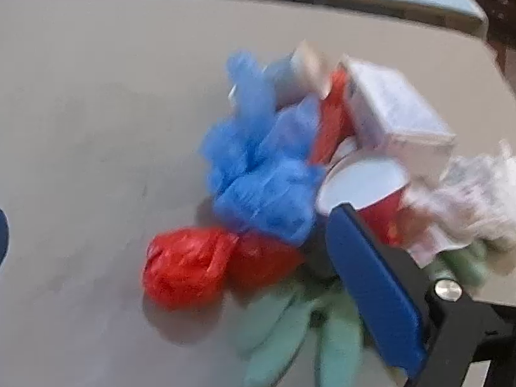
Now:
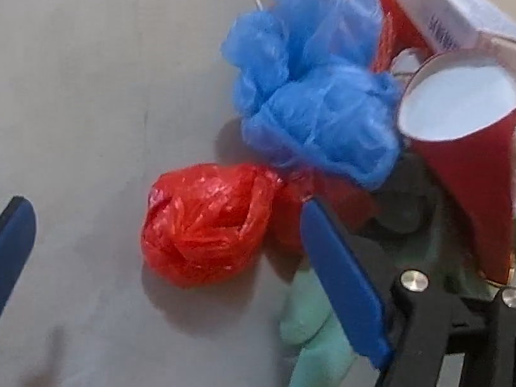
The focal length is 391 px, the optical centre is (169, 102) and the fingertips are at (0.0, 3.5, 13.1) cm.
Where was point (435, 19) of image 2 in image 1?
[364, 118]
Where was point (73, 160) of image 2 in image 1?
[87, 223]
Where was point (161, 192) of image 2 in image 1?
[157, 247]
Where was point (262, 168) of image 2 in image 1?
[225, 231]
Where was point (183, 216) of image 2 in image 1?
[171, 261]
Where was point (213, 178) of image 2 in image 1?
[191, 237]
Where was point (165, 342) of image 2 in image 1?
[158, 349]
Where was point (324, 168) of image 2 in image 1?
[264, 232]
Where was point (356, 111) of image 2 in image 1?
[285, 195]
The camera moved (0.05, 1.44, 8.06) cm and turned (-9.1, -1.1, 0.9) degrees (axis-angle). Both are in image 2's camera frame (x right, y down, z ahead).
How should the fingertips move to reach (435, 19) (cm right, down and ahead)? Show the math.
Same point in image 1: (364, 118)
Lens distortion: too large to triangulate
Depth by eye ≈ 18.7 cm
Right of the camera ≈ 15.6 cm
Down from the camera ≈ -4.9 cm
From the fingertips = (right, down, depth) - fingertips = (15.6, -4.9, 18.7) - (0.0, 3.5, 13.1) = (15.6, -8.4, 5.6) cm
Is that point where the fingertips would close? no
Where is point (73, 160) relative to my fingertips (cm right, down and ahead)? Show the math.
Same point in image 1: (87, 223)
Lens distortion: too large to triangulate
Depth by eye ≈ 21.3 cm
Right of the camera ≈ -5.4 cm
Down from the camera ≈ 3.2 cm
From the fingertips = (right, down, depth) - fingertips = (-5.4, 3.2, 21.3) - (0.0, 3.5, 13.1) = (-5.4, -0.3, 8.2) cm
Is that point where the fingertips would close? no
